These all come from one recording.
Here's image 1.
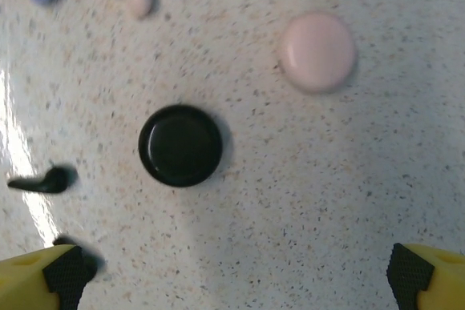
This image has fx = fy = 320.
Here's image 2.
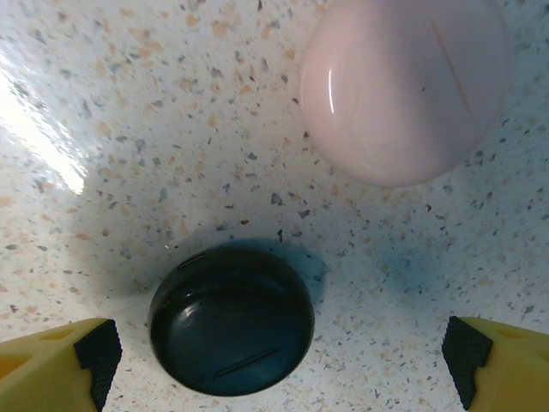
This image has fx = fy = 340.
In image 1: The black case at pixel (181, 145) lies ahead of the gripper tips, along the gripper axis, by 93 mm.
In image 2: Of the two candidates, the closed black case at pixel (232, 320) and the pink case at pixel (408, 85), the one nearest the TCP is the closed black case.
